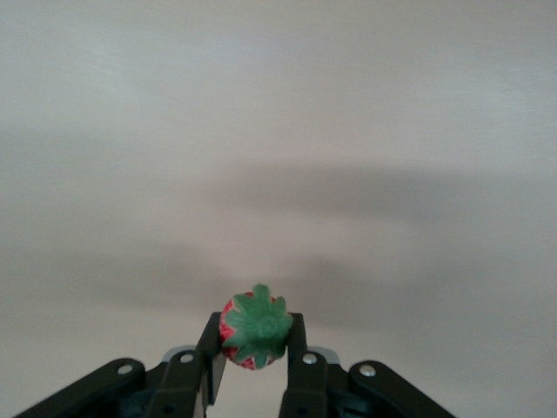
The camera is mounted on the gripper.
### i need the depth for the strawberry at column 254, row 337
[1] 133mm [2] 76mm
[1]

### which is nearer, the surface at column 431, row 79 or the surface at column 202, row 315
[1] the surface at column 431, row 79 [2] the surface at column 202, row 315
[1]

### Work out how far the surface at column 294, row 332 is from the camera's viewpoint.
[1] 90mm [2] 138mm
[2]

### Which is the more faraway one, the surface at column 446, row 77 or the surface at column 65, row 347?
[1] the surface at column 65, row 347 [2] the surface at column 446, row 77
[1]

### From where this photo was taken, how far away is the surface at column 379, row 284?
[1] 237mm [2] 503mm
[1]

